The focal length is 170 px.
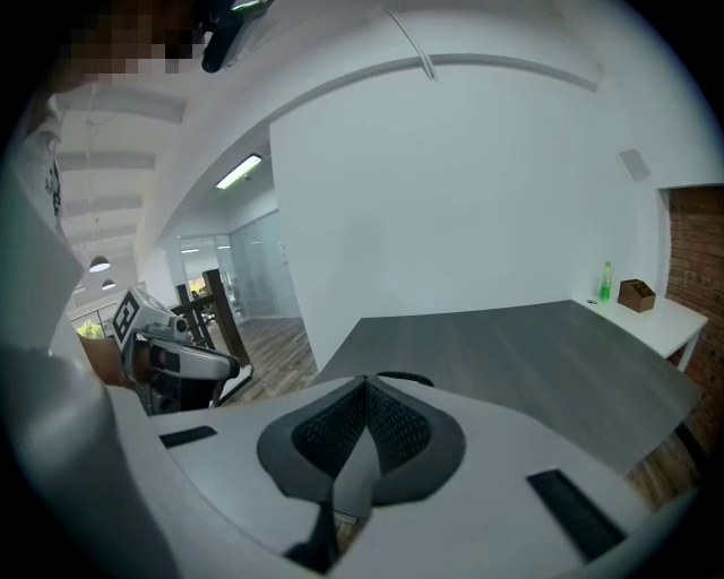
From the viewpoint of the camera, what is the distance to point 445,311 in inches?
31.25

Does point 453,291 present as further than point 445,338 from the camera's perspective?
Yes

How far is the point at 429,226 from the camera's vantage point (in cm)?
72.3

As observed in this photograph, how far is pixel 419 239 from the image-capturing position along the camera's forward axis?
751mm

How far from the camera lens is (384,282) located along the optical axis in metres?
0.853

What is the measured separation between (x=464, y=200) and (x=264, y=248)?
374.9cm

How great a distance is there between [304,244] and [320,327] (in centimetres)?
51.6

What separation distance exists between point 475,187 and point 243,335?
3858 millimetres

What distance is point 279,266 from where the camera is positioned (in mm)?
3309

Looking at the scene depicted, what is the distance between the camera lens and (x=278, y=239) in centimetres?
315.3

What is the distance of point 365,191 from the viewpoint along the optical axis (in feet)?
2.496

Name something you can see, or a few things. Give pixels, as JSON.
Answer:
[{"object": "green bottle", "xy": [609, 282]}, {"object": "white side desk", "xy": [662, 322]}, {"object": "brown box", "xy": [638, 296]}]

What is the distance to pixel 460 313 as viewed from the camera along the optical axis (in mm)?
748

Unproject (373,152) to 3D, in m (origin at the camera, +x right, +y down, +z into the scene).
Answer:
(0.045, -0.662, 0.695)

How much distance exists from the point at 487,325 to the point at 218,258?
5081 millimetres

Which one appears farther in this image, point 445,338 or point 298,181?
point 298,181

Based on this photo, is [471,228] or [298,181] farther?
[298,181]

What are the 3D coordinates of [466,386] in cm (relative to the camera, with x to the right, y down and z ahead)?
(25.9, 24.7, 36.2)
